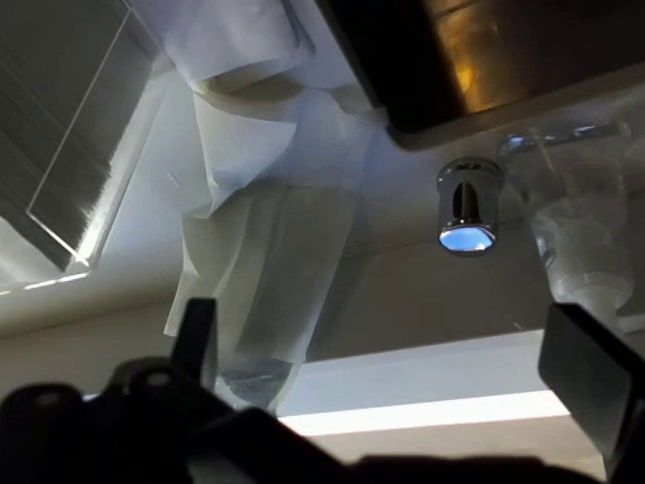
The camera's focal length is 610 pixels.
d_depth(the point at 155,247, the point at 420,428) = 8.0 cm
distance camera to the point at 277,154 = 43.5 cm
the point at 420,428 / the chrome cap at pixel 468,204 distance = 18.5 cm
depth to the chrome cap at pixel 468,204 = 44.1 cm
sensor-to-point at 592,25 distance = 48.5 cm
the point at 317,150 observed depth = 45.4 cm
camera-to-point at 184,283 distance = 48.2 cm
